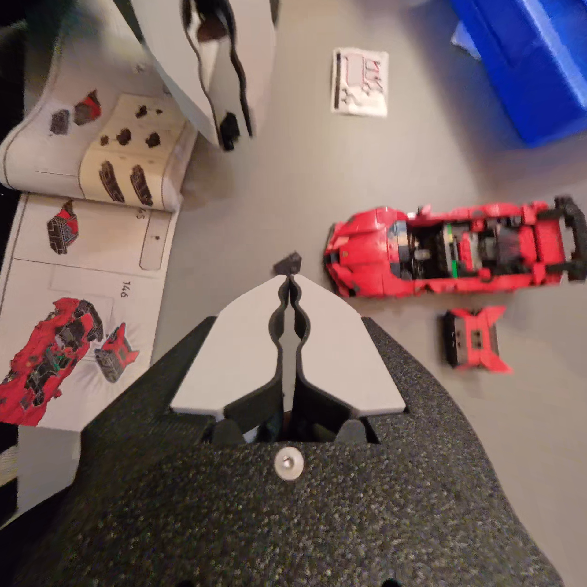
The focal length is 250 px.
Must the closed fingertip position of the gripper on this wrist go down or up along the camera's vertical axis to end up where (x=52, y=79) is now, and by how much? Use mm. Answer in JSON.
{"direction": "up", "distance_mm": 173}

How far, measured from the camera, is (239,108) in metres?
0.221

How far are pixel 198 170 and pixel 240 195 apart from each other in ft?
0.137

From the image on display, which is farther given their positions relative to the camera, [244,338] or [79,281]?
[79,281]

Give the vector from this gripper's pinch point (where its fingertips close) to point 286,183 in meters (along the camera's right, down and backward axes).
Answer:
(-0.004, -0.087, -0.071)

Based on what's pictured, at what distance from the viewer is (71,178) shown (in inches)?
7.22

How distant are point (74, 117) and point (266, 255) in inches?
7.53

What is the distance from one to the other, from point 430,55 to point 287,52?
0.136m

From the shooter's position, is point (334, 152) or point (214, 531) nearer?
point (214, 531)

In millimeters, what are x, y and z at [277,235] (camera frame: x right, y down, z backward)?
(-13, -50, -210)

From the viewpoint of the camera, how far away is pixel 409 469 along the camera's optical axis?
49 mm

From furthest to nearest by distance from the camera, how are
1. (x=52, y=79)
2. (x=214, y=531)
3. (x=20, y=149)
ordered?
(x=52, y=79), (x=20, y=149), (x=214, y=531)

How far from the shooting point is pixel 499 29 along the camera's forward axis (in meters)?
0.193

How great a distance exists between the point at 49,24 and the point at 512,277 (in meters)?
0.445

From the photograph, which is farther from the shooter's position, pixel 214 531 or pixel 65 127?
pixel 65 127

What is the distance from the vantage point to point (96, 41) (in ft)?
0.715

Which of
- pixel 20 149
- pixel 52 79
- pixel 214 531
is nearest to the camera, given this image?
pixel 214 531

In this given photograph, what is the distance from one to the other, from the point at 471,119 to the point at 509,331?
196mm

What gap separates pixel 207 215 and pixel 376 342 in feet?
0.592

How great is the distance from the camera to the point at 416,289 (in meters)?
0.185

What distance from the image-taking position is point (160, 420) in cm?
6.1

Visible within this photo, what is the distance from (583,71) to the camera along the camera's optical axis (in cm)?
23.2

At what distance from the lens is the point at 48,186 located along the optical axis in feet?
0.609

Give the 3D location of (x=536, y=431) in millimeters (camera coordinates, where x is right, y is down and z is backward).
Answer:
(196, 111, -199)

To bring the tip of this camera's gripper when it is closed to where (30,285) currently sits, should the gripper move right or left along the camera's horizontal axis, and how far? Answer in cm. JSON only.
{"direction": "left", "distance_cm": 20.6}

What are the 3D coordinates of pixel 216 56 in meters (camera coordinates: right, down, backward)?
(-0.070, -0.218, -0.226)

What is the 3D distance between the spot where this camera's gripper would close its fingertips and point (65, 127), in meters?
0.223
